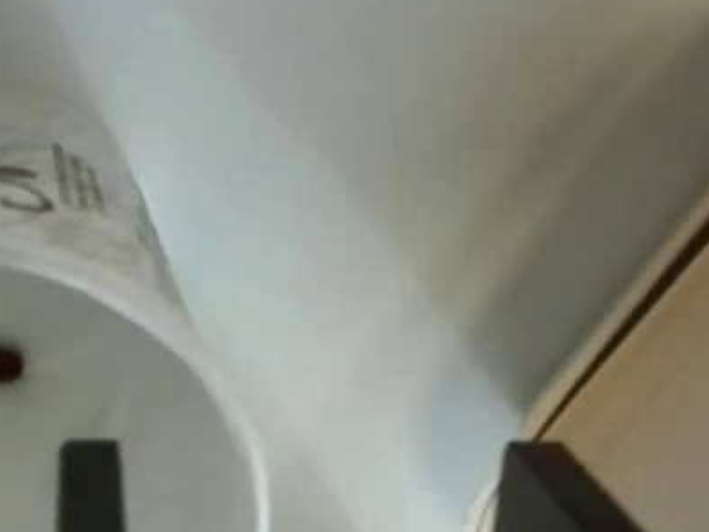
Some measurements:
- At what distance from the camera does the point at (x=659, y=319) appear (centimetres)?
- 25.9 cm
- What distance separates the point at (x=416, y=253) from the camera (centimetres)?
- 29.3 cm
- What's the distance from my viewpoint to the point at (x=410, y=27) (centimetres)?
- 27.3 cm
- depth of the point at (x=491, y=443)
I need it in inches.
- 12.5 in
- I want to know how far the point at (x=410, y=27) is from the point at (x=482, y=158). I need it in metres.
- 0.032 m
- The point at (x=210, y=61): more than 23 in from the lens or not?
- no
